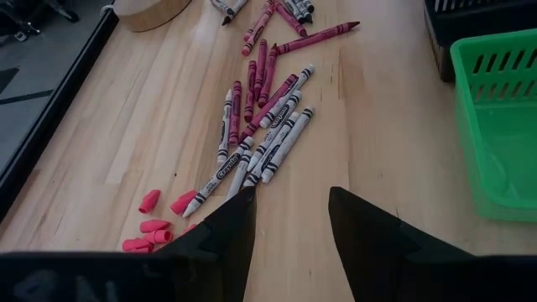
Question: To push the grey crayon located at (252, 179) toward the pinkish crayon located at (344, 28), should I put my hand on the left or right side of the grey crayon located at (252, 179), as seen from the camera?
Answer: Left

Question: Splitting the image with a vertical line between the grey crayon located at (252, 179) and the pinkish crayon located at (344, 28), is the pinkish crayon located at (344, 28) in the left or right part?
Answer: Right

